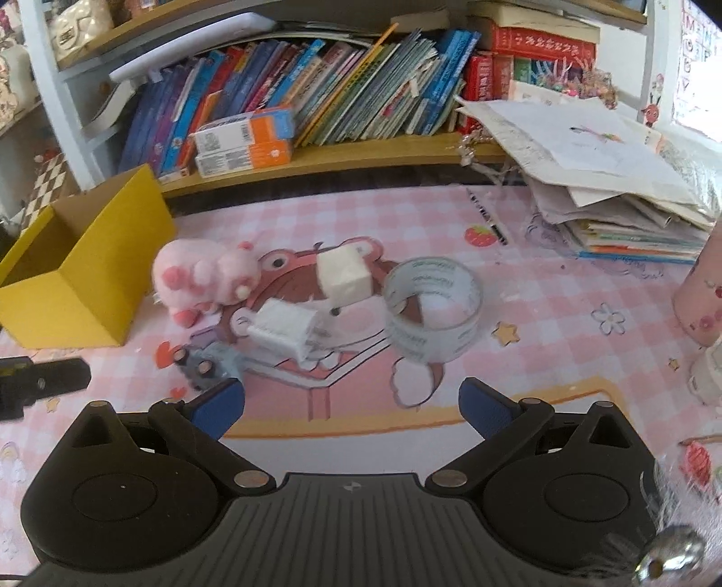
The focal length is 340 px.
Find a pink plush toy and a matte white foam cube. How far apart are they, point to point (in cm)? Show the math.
Pink plush toy: pixel (196, 274), depth ≈ 28.2 cm
Matte white foam cube: pixel (344, 276), depth ≈ 30.3 cm
Gap across the image ≈ 13.3 cm
Depth gap = 30.3 - 28.2 = 2.1 cm
Total distance = √(gap across the image² + depth gap²) = √(13.3² + 2.1²) = 13.5 cm
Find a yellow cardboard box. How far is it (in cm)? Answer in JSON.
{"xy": [76, 274], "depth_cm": 24.5}
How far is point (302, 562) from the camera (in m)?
0.036
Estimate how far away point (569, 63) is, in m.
0.361
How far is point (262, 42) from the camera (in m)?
0.368
